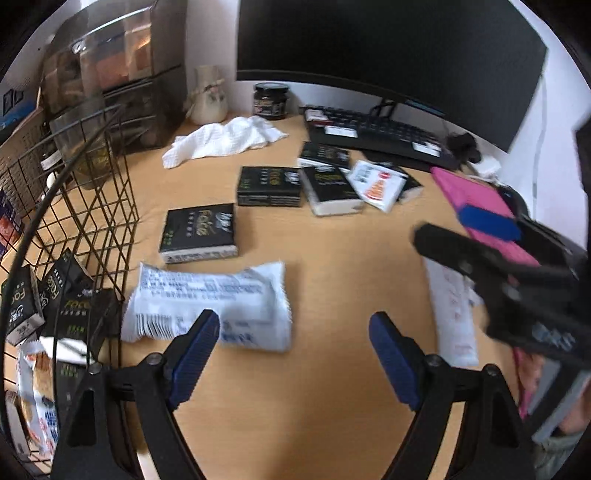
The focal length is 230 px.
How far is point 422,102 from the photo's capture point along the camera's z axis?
0.794ft

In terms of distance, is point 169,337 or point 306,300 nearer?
point 169,337

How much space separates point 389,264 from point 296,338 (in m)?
0.107

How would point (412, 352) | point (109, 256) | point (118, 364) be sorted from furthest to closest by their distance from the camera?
point (109, 256) > point (118, 364) > point (412, 352)

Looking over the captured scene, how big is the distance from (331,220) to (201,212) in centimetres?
12.1

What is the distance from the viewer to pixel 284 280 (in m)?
0.173

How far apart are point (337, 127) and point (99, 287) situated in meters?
0.368

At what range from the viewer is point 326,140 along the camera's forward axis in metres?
0.305

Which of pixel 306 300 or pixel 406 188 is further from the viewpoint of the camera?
pixel 406 188

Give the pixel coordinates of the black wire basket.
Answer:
(93, 207)

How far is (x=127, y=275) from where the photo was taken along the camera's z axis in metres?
0.156

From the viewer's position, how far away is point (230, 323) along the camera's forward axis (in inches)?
5.03

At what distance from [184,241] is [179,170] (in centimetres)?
14.2

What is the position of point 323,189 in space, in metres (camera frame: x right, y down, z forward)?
(0.030, -0.060, 0.213)

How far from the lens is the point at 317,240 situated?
0.200 metres

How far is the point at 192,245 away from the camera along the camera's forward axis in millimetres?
158

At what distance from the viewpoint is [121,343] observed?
0.122 meters

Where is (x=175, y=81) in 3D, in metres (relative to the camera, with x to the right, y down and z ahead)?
(-0.198, -0.288, 0.264)

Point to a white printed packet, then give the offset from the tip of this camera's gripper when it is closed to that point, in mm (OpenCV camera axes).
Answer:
[209, 294], offset (-51, -8, 0)
